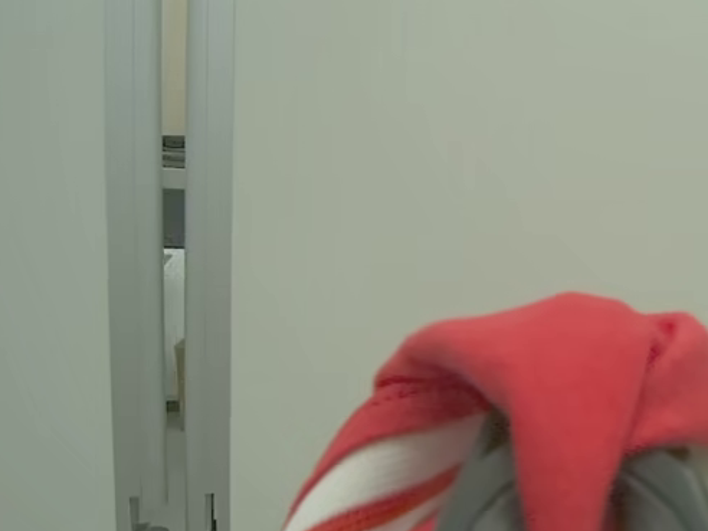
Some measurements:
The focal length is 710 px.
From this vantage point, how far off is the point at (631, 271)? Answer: 0.635 metres
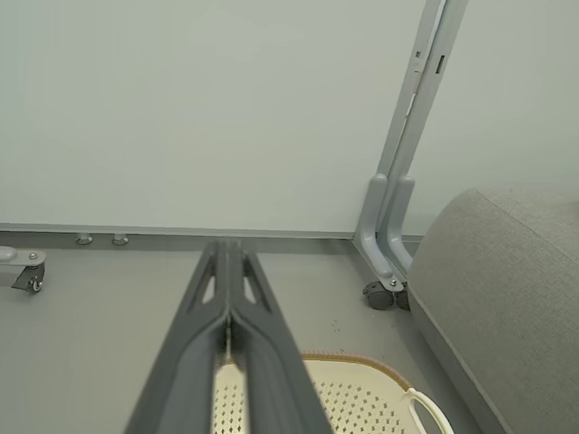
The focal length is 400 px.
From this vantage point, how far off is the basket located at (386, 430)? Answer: 0.543 metres
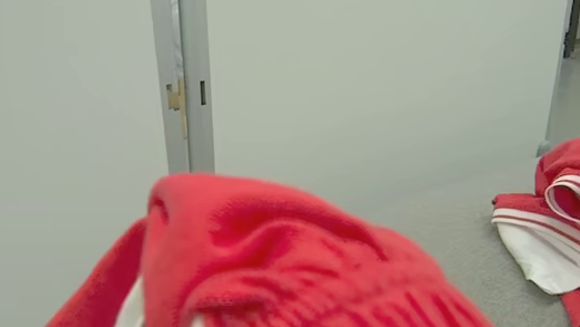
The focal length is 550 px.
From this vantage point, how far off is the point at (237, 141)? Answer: 0.851 metres
